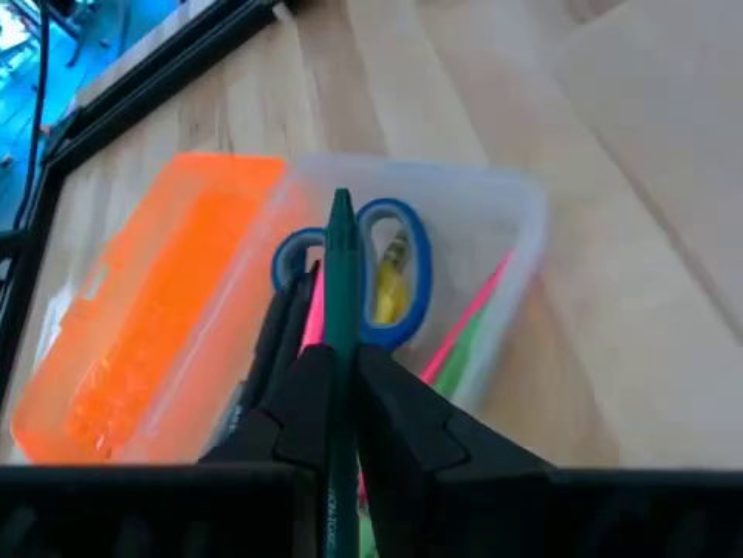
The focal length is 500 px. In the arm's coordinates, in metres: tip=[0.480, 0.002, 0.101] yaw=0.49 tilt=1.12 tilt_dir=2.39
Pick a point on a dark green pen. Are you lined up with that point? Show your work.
Dark green pen: at (344, 241)
Where the gripper would land if it went straight down: (494, 489)
Error right in the image ≈ 0.008 m (measured in the arm's xy plane; from this camera angle, the point appears left of the landing spot)
Error up in the image ≈ 0.025 m
Image right, in the arm's axes = (cos(yaw), sin(yaw)) = (cos(0.49), sin(0.49)) = (0.882, 0.471)
Image up, in the arm's axes = (-sin(yaw), cos(yaw)) = (-0.471, 0.882)
Move = error right · image right + error up · image up = 0.008 · (0.882, 0.471) + 0.025 · (-0.471, 0.882) = (-0.005, 0.026) m
Target = tip + move = (0.480, 0.002) + (-0.005, 0.026) = (0.475, 0.028) m
Distance to move = √((-0.005)² + 0.026²) = 0.026 m
Lined up (within 0.02 m)? 0.026 ≥ 0.02, so no
